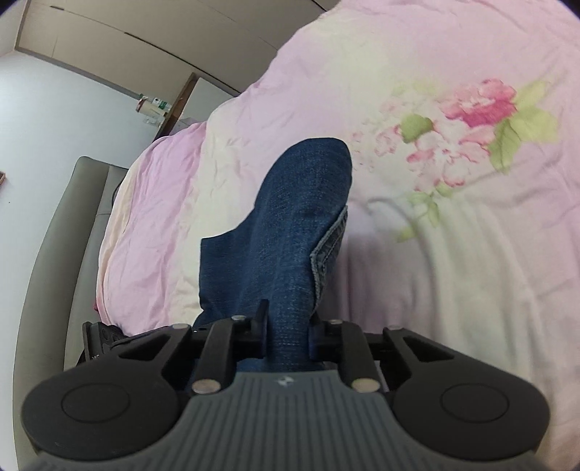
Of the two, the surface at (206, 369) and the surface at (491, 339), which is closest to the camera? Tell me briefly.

The surface at (206, 369), it seems.

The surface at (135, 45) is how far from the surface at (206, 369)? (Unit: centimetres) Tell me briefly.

It comes to 213.5 cm.

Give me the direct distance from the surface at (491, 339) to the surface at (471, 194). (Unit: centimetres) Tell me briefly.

I'd say 10.8 cm.

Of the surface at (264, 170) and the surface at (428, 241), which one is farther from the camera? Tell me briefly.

That's the surface at (264, 170).

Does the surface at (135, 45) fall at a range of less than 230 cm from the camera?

Yes.

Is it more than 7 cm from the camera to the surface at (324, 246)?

Yes.

